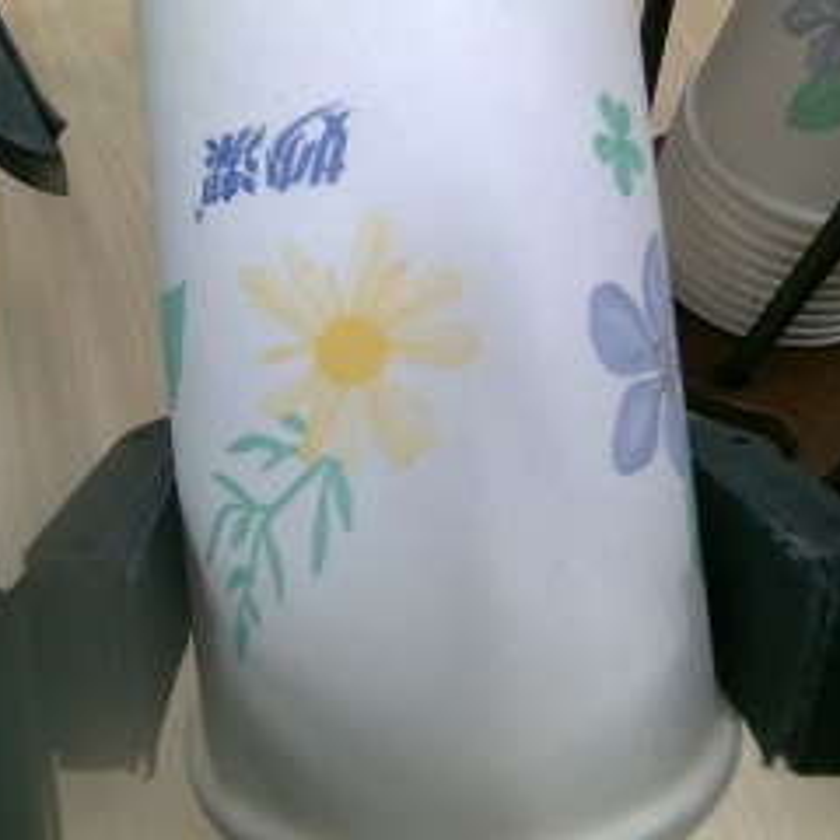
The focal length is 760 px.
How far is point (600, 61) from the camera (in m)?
0.061
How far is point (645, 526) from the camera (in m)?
0.061
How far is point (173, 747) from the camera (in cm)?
17.5
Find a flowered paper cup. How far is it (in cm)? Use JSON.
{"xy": [460, 691], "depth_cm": 5.6}
